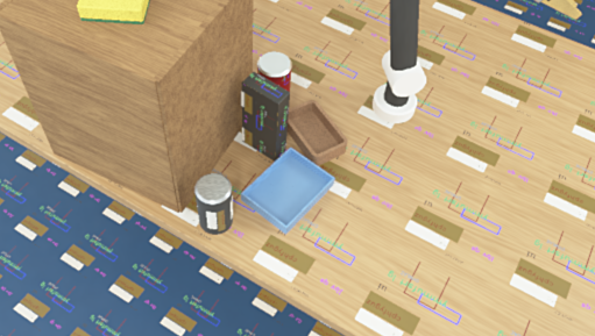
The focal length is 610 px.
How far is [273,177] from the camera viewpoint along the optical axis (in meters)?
1.269

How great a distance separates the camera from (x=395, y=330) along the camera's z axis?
1.102m

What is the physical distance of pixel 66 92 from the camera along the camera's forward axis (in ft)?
3.433

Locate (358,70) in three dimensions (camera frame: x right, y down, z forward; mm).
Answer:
(144, -234, 1464)

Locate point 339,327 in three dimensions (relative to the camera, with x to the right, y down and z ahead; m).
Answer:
(0.074, 0.283, 1.105)

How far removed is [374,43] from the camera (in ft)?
4.986

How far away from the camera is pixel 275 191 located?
1.250 meters

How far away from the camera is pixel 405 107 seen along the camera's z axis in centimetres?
135.9

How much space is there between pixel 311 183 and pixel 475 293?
0.380m

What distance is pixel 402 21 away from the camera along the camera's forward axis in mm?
1146

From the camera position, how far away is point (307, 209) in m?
1.223

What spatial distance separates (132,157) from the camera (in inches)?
44.07

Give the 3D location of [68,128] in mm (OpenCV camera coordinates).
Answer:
(-434, -75, 1151)
